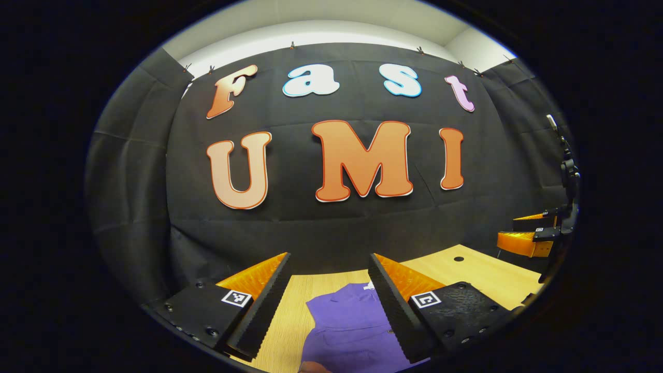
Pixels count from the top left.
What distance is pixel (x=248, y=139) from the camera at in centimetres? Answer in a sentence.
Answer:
Along the camera's viewing axis, pixel (x=248, y=139) is 52.2 cm out.
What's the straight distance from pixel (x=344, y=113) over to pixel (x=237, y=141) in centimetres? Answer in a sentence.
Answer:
Between pixel (x=344, y=113) and pixel (x=237, y=141), the distance is 41.2 cm.
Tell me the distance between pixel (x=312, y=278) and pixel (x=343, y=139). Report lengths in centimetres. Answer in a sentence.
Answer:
Pixel (x=312, y=278) and pixel (x=343, y=139) are 71.5 cm apart.
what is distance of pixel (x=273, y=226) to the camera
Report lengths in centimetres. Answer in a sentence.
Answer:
Pixel (x=273, y=226) appears at a camera distance of 63.4 cm.
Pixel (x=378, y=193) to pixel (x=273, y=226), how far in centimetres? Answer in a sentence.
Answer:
The estimated distance from pixel (x=273, y=226) to pixel (x=378, y=193) is 44.5 cm.
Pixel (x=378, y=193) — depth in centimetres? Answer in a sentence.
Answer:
Along the camera's viewing axis, pixel (x=378, y=193) is 59.6 cm out.
